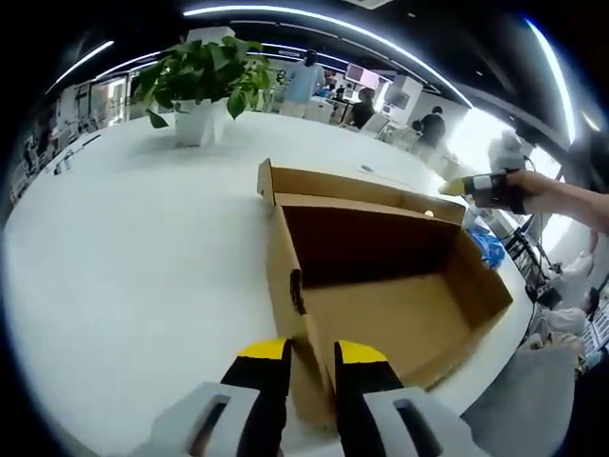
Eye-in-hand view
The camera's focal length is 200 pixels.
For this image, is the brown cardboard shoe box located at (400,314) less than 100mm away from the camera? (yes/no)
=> No
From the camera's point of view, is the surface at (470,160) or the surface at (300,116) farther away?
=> The surface at (470,160)
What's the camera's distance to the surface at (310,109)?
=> 2294mm
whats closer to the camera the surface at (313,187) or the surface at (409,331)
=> The surface at (409,331)
